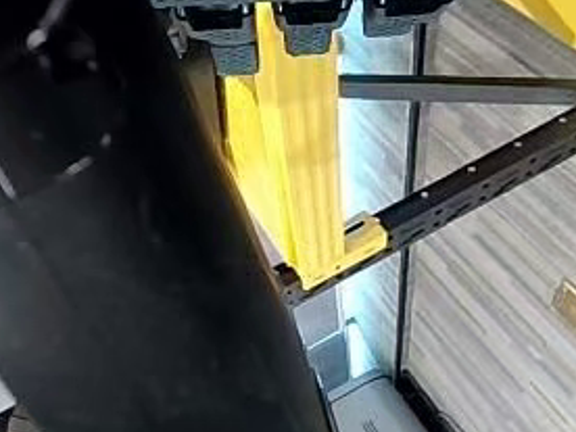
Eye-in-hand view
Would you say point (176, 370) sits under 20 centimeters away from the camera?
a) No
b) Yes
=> b
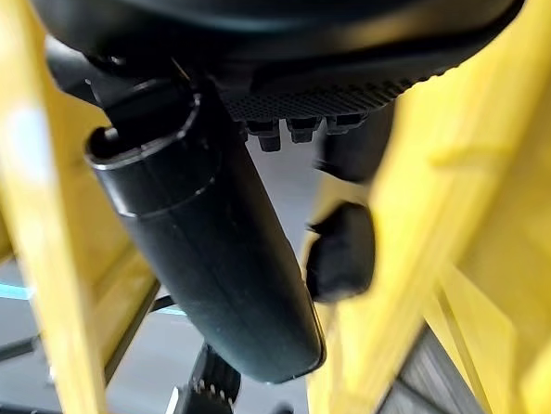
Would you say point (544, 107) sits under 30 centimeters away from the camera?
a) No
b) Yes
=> b
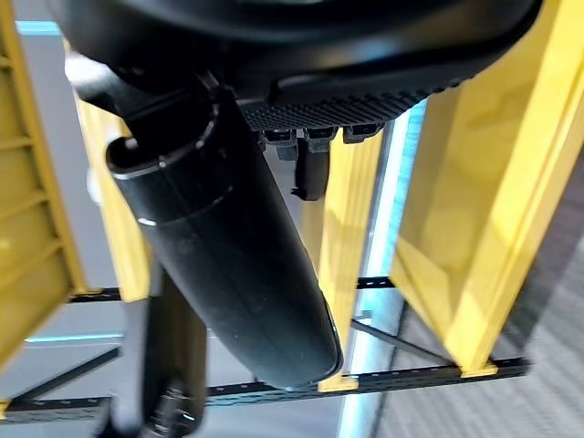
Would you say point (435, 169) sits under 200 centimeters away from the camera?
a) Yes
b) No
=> a
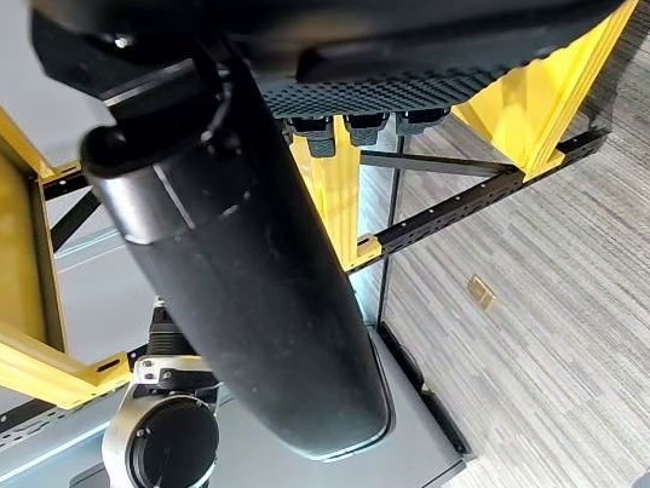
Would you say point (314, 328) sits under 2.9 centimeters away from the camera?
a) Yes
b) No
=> b
